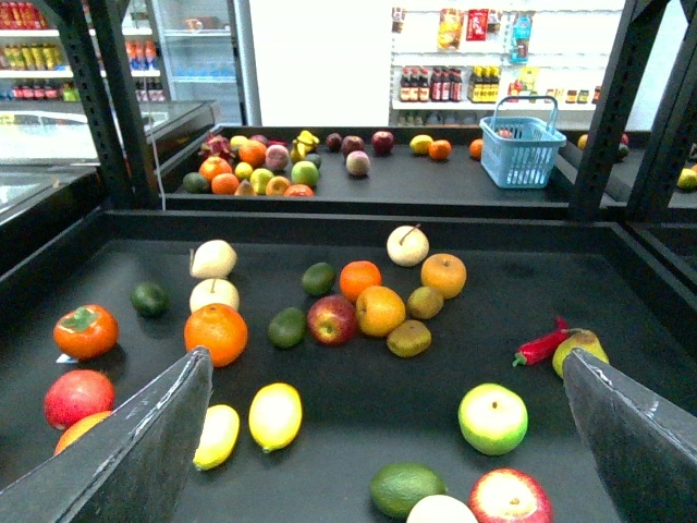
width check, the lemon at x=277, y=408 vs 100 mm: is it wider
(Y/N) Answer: N
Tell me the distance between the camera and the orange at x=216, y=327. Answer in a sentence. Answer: The depth of the orange at x=216, y=327 is 644 mm.
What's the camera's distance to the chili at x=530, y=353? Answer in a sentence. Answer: The range from the camera to the chili at x=530, y=353 is 675 mm.
